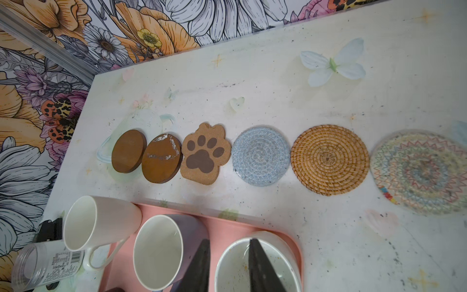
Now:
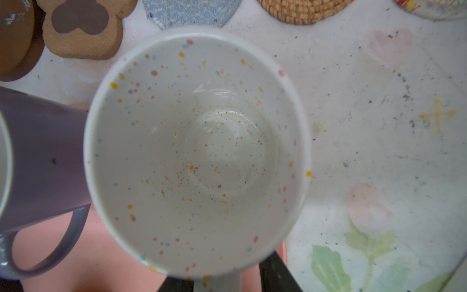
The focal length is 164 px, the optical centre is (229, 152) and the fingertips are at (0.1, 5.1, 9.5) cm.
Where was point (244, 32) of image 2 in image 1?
[286, 189]
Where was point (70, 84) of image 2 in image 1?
[186, 193]
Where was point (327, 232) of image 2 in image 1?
out of view
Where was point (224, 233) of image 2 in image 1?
out of view
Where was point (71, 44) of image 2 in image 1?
[192, 174]
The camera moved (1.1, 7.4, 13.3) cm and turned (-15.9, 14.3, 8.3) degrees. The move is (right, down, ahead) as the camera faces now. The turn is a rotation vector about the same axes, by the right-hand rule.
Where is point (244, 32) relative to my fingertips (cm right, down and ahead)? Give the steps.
Match in image 1: (286, 189)
Lens distortion: small, but non-square pixels can throw off triangulation
Depth ~ 15.2 cm
Right of the camera ~ 1.5 cm
Down from the camera ~ -10.4 cm
From the fingertips = (right, down, depth) - fingertips = (1.5, -10.4, 15.2) - (0.1, 5.1, 9.5) = (1.4, -15.5, 5.7) cm
Would closing now pinch that exact spot? no
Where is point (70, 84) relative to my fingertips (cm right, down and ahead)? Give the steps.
Match in image 1: (186, 193)
Lens distortion: small
Corrected for the turn = (186, 193) rotated by (15.9, -14.3, -8.3) degrees = (144, 157)
Disparity in x = 144 - 70 = 74 px
Pixels from centre = 144 - 229 = -85 px
Depth = (focal length * move right - pixels from centre * move ahead) / disparity = (164 * 1.1 - (-85) * 13.3) / 74 = (180.4 - (-1130.5)) / 74 = 1310.9 / 74 = 17.7 cm
Right of the camera ~ -17.1 cm
Down from the camera ~ -6.9 cm
From the fingertips = (right, down, depth) - fingertips = (-17.1, -6.9, 17.7) - (0.1, 5.1, 9.5) = (-17.2, -12.0, 8.2) cm
Would closing now pinch that exact spot? no
